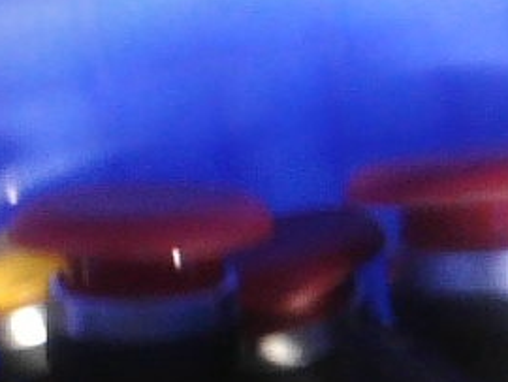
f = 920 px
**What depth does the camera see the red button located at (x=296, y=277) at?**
~5.8 inches

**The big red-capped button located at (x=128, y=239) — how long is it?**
~1.3 inches

